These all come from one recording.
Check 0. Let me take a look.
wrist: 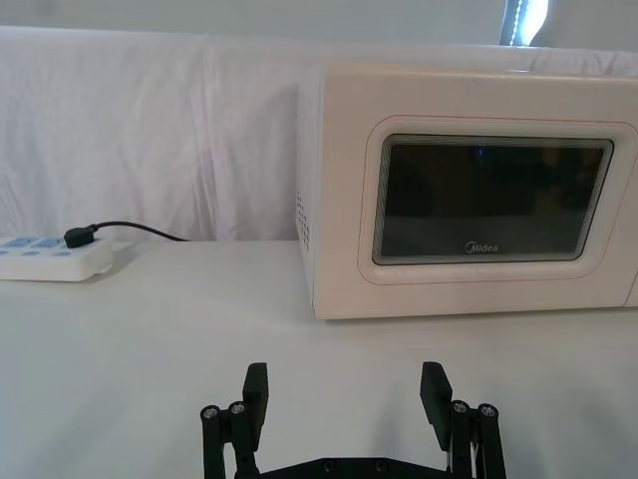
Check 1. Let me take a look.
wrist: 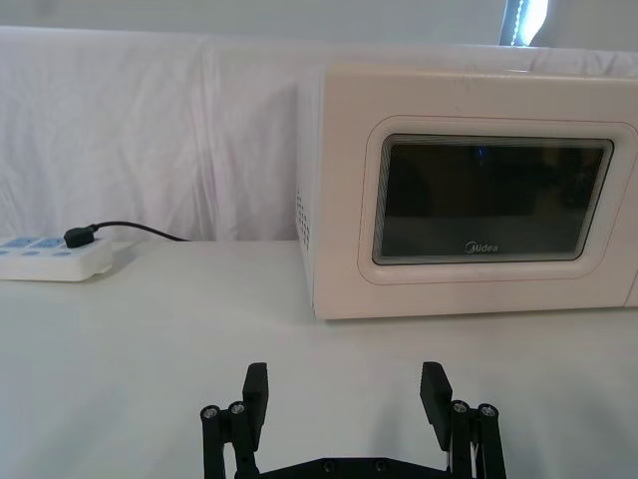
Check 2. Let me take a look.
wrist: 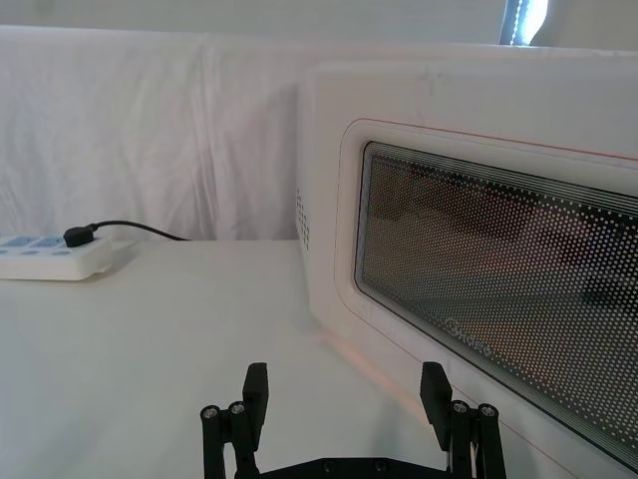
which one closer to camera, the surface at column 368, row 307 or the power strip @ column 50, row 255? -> surface at column 368, row 307
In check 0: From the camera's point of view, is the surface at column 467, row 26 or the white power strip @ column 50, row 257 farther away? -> surface at column 467, row 26
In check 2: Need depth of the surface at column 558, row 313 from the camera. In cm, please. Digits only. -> 20.3
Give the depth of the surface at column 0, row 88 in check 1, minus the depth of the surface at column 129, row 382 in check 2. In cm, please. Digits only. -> 24.8
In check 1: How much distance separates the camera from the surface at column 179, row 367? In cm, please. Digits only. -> 34.8
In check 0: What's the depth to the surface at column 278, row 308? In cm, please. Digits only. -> 44.6
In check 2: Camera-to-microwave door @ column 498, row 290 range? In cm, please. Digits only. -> 22.8
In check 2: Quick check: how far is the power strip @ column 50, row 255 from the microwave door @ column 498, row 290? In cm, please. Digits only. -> 50.8
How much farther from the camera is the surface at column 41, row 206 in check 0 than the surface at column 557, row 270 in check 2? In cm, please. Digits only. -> 43.9
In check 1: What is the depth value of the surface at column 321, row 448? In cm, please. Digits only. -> 27.3
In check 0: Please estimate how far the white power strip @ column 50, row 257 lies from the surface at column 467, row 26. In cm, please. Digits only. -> 88.1
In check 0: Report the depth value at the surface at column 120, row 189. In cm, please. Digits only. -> 64.0
